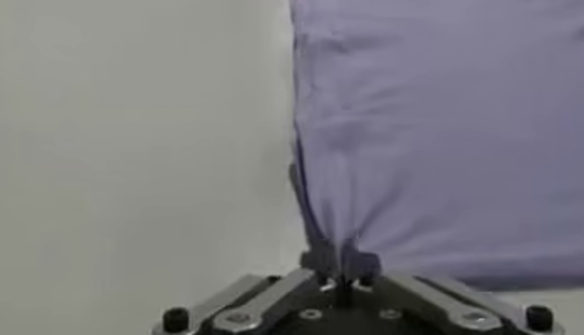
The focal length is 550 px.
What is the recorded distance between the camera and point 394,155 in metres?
0.29

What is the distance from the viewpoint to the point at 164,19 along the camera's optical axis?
0.45 metres

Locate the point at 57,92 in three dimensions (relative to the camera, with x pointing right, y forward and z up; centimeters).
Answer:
(-15.5, 36.6, 5.0)

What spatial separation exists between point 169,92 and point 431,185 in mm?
182

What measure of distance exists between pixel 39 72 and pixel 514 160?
319mm

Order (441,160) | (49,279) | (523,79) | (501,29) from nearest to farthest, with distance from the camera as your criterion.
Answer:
(49,279) → (441,160) → (523,79) → (501,29)

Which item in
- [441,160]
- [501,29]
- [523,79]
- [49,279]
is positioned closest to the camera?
[49,279]

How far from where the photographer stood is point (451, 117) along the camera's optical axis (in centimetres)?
31.9

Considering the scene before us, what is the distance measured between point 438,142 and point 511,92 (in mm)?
75

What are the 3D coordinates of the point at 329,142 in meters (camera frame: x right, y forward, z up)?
(0.021, 0.299, 0.014)

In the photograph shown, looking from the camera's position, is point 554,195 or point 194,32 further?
point 194,32

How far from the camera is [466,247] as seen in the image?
262 mm

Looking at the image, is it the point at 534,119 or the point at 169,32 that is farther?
the point at 169,32

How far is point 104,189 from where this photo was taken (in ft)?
0.94

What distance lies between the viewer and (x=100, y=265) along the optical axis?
0.805ft

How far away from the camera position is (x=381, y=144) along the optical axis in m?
0.30

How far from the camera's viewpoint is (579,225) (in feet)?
0.81

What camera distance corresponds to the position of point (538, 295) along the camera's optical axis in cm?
24.9

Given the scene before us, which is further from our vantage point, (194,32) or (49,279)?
(194,32)

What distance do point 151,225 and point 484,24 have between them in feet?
0.97

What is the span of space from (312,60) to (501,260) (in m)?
0.19

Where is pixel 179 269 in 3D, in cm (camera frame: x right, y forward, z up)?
(-4.8, 24.2, -4.3)
